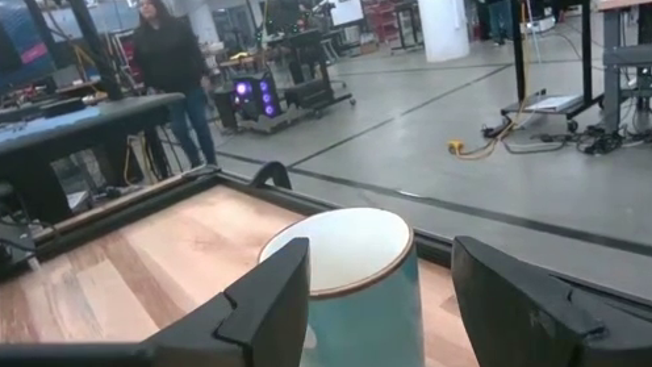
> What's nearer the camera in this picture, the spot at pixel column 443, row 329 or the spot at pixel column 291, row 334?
spot at pixel column 291, row 334
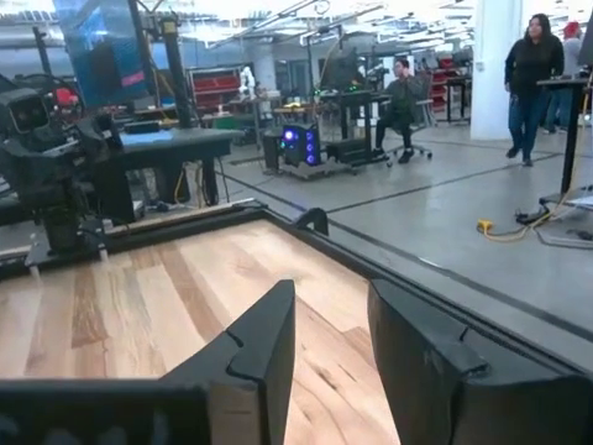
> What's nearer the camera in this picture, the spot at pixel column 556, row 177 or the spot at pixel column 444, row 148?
spot at pixel column 556, row 177
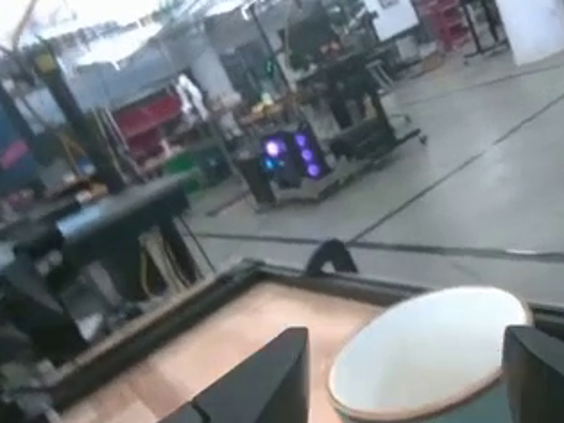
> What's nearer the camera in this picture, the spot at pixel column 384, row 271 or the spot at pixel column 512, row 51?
spot at pixel column 384, row 271
